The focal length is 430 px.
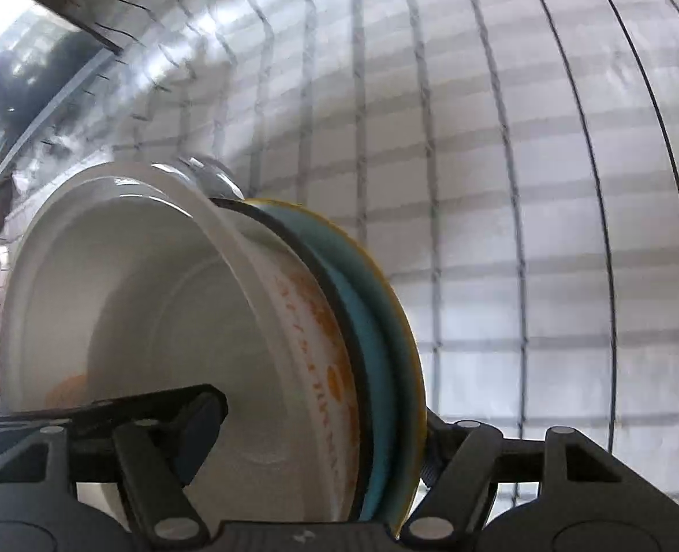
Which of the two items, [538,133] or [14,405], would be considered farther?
[538,133]

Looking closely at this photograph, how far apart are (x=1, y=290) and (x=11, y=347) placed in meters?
0.83

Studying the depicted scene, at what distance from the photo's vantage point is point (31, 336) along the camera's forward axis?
12.3 centimetres

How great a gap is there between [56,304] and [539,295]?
0.704ft

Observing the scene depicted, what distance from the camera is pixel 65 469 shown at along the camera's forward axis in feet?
0.19

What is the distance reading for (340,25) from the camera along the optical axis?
1.023ft

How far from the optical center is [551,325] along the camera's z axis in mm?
197

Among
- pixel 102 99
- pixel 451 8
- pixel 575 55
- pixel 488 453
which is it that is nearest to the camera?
pixel 488 453

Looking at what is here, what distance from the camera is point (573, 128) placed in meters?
0.20

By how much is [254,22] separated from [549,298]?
0.35 meters

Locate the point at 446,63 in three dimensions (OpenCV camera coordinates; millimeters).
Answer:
(73, -141, 255)

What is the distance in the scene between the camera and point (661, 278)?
169mm

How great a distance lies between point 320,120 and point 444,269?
0.490 feet

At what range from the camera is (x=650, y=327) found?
168 mm

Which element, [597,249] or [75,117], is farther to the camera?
[75,117]

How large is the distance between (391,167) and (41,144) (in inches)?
24.03

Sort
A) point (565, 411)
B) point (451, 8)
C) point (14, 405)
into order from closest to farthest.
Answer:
1. point (14, 405)
2. point (565, 411)
3. point (451, 8)

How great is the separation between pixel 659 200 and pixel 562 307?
8.0cm

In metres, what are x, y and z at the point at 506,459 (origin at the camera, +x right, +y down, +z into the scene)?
(0.036, 0.038, 0.080)

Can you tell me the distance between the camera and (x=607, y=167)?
0.19 m

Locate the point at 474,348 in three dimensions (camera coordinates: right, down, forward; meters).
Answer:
(0.071, 0.037, 0.216)

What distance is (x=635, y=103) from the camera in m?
0.19

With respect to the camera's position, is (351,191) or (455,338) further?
(351,191)
